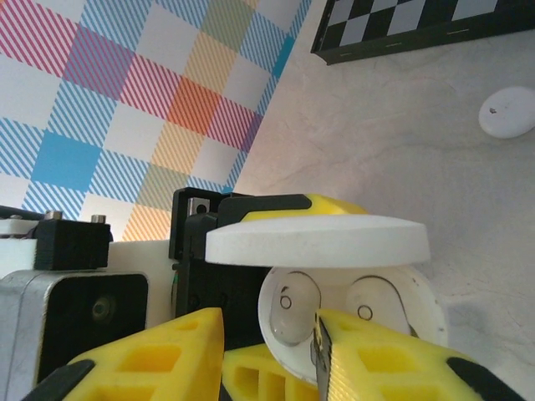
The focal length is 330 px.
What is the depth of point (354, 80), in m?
0.488
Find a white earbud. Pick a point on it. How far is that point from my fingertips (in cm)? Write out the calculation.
Where the fingertips would meet: at (268, 325), depth ≈ 9.3 cm
White earbud: at (507, 112), depth ≈ 30.3 cm
Forward = object depth - fingertip depth = 30.3 - 9.3 = 21.0 cm
Right of the fingertips ≈ 22.6 cm
Down from the fingertips ≈ -11.8 cm
Distance = √(forward² + right² + down²) = √(21.0² + 22.6² + (-11.8)²) = 33.0 cm
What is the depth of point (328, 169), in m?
0.489
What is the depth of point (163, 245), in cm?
15.1
